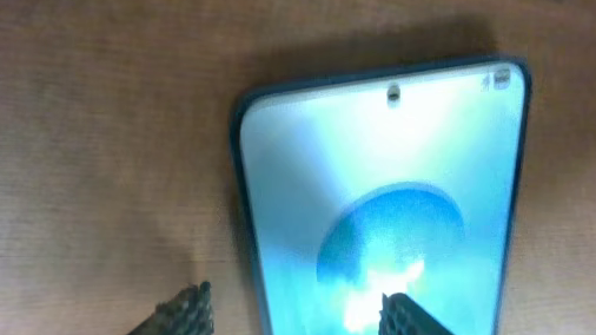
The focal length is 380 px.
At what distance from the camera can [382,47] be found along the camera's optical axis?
9.2 cm

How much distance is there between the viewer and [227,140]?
90mm

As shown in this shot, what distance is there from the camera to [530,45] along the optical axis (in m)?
0.103

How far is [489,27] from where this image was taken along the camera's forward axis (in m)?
0.098

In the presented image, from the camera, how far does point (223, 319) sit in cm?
10.6

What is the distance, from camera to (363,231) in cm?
9.5

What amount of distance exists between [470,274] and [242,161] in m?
0.075

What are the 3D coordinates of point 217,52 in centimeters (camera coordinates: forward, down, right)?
(8.3, -2.5, -1.7)

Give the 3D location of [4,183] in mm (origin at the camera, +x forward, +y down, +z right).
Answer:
(80, 3, -62)

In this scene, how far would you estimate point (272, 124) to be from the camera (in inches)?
3.20

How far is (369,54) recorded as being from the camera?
9.2cm

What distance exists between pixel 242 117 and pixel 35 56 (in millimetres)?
41

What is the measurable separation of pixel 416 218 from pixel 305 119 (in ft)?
0.130

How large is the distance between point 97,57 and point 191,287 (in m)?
0.059

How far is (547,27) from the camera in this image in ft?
0.335

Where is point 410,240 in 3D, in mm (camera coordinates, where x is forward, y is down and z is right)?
(99, 19, 29)

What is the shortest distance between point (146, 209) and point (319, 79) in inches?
2.00

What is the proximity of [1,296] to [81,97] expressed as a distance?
51 millimetres
